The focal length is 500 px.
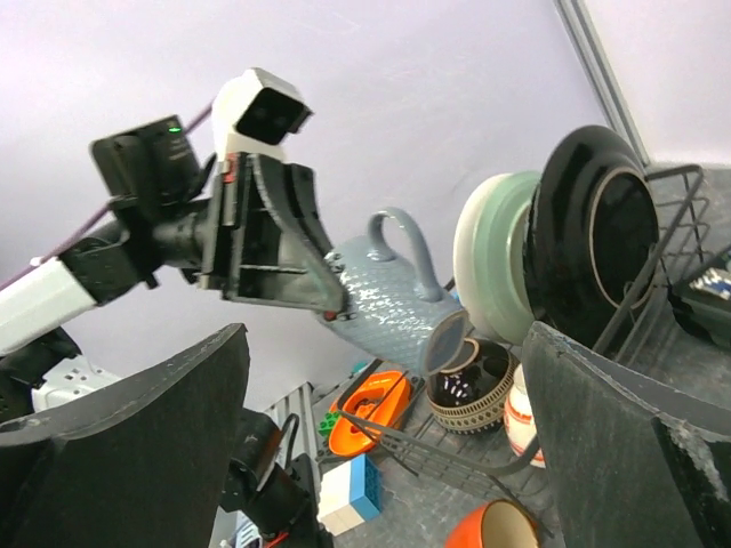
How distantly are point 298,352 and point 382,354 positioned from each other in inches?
23.66

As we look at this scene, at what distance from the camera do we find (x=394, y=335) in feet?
0.933

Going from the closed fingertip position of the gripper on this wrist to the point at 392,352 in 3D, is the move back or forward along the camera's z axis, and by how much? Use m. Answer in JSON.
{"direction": "forward", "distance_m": 0.139}

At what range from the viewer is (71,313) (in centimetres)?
43.8

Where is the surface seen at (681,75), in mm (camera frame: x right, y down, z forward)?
(458, -287, 688)

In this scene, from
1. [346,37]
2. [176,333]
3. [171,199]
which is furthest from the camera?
[176,333]

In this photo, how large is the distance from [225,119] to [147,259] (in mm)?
135

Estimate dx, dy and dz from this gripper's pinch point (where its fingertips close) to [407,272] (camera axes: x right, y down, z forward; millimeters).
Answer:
(19, -18, 148)

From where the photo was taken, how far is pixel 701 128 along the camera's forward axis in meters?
0.709

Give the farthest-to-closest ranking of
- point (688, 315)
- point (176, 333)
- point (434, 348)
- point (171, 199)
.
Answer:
point (176, 333), point (688, 315), point (171, 199), point (434, 348)

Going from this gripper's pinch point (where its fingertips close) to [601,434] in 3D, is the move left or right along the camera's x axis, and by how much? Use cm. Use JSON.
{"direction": "right", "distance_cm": 3.9}

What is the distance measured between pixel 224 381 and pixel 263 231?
0.719 feet

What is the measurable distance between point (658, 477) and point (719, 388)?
421 millimetres

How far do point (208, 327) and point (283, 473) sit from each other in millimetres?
344

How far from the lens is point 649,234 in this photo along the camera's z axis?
474 mm

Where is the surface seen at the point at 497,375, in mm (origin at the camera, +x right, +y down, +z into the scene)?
(134, 102, 492)

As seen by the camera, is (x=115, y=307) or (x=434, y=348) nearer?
(x=434, y=348)

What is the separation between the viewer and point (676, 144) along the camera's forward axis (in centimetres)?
77.6

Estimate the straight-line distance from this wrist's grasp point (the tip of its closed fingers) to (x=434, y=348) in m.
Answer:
0.139

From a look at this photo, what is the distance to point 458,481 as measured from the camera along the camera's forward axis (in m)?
0.484

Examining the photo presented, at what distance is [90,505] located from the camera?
0.236ft

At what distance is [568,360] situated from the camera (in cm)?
10.9

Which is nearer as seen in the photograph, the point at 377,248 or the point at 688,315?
the point at 377,248

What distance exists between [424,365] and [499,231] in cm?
25.5

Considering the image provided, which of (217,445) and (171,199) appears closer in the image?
(217,445)

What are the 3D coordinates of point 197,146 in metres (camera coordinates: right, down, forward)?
(-0.256, -0.194, 0.766)

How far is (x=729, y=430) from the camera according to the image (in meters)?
0.065
